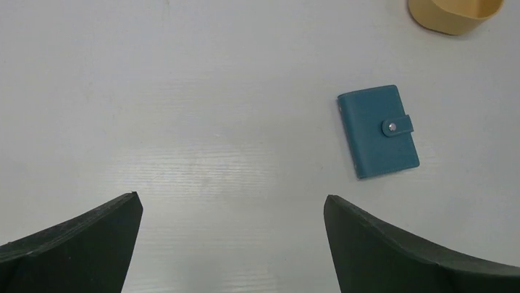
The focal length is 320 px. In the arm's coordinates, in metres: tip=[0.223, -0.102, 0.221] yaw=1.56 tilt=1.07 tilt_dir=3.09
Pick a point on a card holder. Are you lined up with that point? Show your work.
Card holder: pixel (376, 132)
Spot straight below the gripper: (228, 212)
Gap right in the image: about 0.174 m
Gap up in the image: about 0.094 m
Image right, in the arm's axes = (cos(yaw), sin(yaw)) = (cos(1.56), sin(1.56)) = (0.011, 1.000)
Image up, in the arm's axes = (-sin(yaw), cos(yaw)) = (-1.000, 0.011)
Move = gap right * image right + gap up * image up = 0.174 * (0.011, 1.000) + 0.094 * (-1.000, 0.011) = (-0.092, 0.175) m
Goal = tip + move = (0.223, -0.102) + (-0.092, 0.175) = (0.131, 0.073) m
Distance to move = sqrt((-0.092)^2 + 0.175^2) = 0.198 m
Lined up (within 0.02 m)? 0.198 >= 0.02, so no
